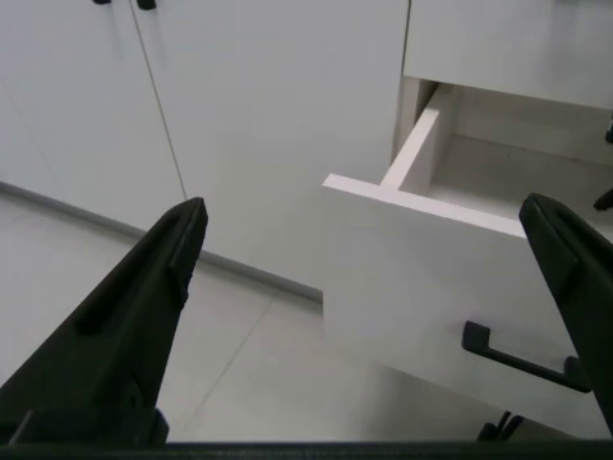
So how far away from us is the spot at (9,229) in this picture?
1.086 m
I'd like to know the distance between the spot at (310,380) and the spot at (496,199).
0.445 m
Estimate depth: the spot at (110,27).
0.647 m
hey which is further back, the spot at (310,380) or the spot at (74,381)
The spot at (310,380)
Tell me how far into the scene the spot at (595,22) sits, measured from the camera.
0.379 m
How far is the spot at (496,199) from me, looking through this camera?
0.582 m
